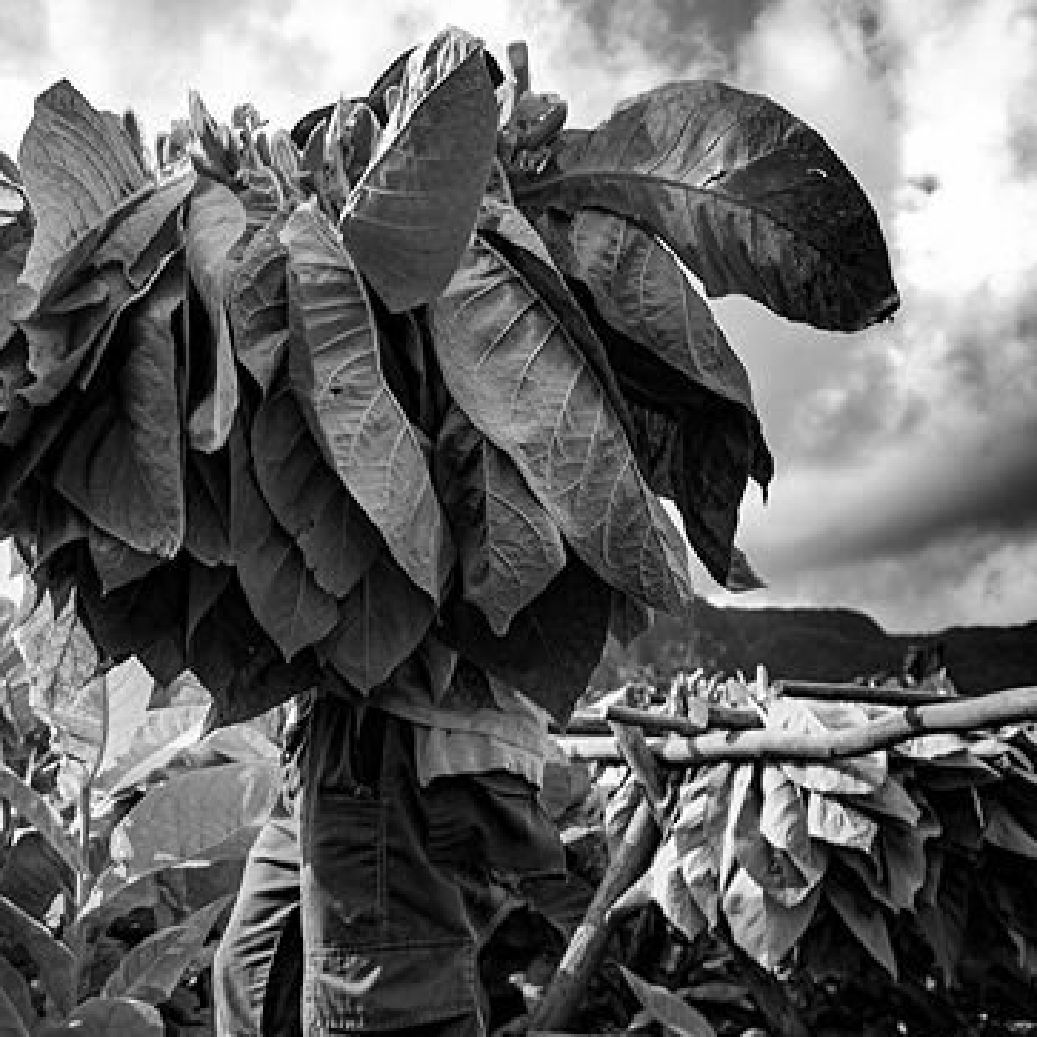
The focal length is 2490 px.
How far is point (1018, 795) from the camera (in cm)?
467.1
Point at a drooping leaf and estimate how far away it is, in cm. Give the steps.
Location: (358, 401)
Endpoints: (292, 212), (432, 598)
Span in the image = sqrt((432 - 292)**2 + (598 - 212)**2) = 411 px
Physical span ~ 43.6 cm
Distance = focal length * physical span / span in the image = 2490 * 43.6 / 411 = 264.1 cm
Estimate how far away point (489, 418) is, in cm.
268.9
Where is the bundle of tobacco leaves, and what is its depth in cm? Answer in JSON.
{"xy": [335, 364], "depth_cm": 264.6}
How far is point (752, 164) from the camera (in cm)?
280.1
